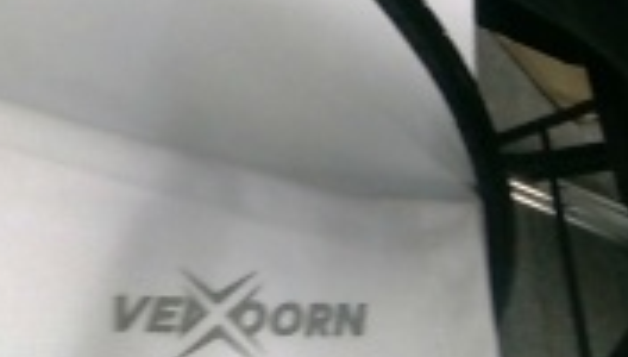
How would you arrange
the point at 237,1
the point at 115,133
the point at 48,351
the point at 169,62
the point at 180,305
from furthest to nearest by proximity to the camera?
the point at 237,1 → the point at 169,62 → the point at 115,133 → the point at 180,305 → the point at 48,351

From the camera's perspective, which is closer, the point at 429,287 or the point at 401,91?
the point at 429,287

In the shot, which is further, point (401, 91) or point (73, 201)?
point (401, 91)

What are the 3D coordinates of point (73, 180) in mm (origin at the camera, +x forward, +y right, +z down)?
(198, -63, 1)

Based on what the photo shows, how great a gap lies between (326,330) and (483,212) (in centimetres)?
7.7

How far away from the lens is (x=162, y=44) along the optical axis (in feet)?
0.798

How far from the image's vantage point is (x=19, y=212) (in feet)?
0.607

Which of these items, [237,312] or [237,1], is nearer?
[237,312]

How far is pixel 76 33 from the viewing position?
230 mm

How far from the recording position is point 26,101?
8.10 inches

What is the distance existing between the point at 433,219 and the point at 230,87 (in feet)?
0.246

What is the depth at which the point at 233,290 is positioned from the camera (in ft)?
0.656

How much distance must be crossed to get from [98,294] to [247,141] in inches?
2.83

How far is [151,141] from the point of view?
0.217 m

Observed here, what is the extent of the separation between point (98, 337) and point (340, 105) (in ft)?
0.398

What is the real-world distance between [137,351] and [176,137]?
6.8 centimetres

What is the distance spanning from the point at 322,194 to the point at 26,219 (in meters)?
0.087

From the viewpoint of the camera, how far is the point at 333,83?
269 mm

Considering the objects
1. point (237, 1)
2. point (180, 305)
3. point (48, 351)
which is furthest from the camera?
point (237, 1)

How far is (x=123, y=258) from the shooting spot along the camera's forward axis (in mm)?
191

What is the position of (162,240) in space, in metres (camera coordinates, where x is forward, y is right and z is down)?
(0.199, -0.039, 0.016)

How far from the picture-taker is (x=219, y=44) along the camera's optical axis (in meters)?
0.255

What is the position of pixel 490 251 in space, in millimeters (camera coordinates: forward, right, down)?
(245, 52, 21)
